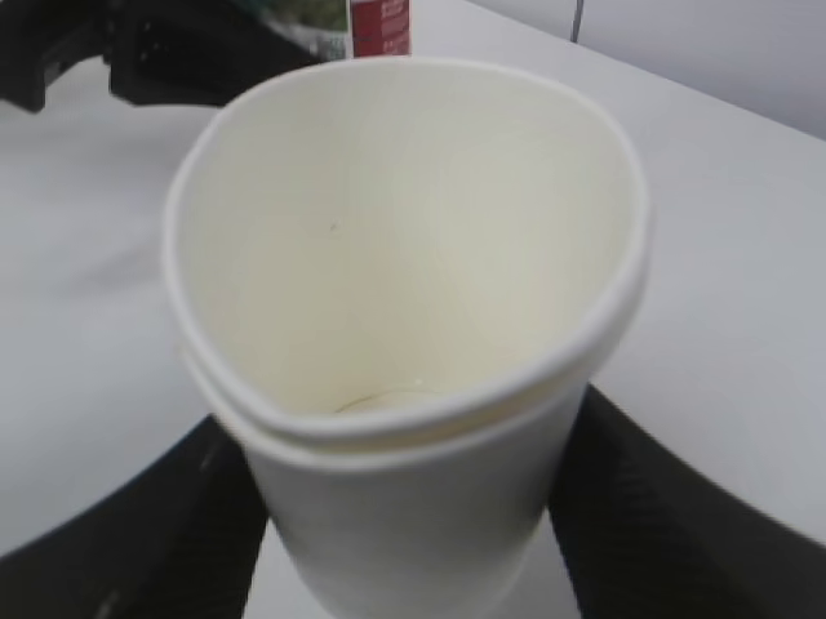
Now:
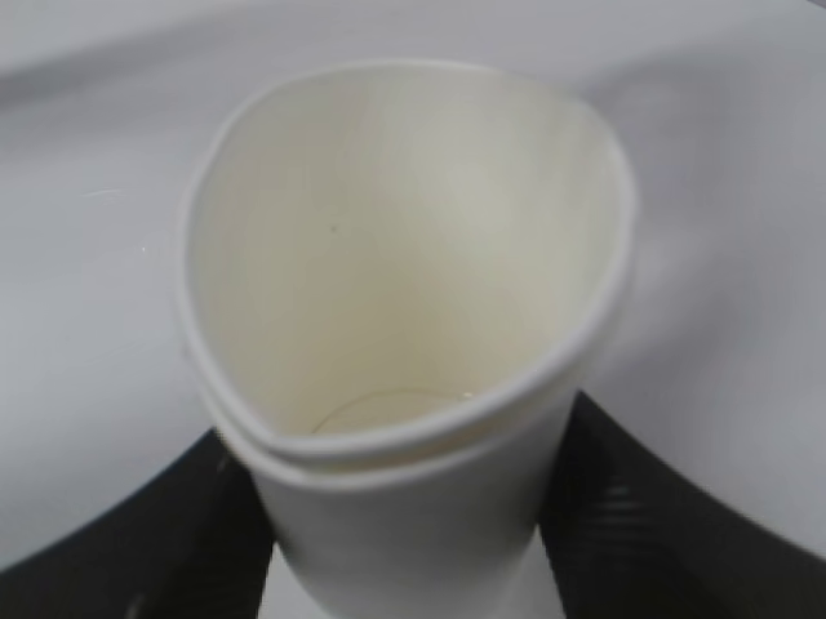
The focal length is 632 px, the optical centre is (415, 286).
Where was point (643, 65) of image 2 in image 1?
hidden
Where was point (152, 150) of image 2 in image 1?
[5, 203]
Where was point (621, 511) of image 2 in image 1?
on the gripper
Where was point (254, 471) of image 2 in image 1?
on the gripper
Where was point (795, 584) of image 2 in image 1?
on the gripper
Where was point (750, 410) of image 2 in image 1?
[619, 376]
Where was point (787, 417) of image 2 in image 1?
[650, 378]
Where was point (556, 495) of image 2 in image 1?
on the gripper
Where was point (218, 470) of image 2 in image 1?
on the gripper
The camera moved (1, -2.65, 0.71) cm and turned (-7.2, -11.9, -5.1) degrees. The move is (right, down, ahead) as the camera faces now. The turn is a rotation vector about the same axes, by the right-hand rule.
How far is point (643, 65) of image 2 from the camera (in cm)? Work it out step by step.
Same point in image 1: hidden, so can't triangulate
Depth ≈ 35.3 cm
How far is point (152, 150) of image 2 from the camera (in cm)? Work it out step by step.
Same point in image 1: (5, 203)
Lens distortion: small
With the camera's turn undone = (5, 203) rotated by (7.2, 11.9, 5.1) degrees = (175, 105)
Shift in y = 105 - 150 = -45 px
Pixels from centre = 105 - 286 = -181 px
Depth = (focal length × move down - pixels from centre × move ahead) / shift = (632 × (-2.65) - (-181) × 0.71) / (-45) = (-1674.8 - (-128.51)) / (-45) = -1546.29 / (-45) = 34.4 cm
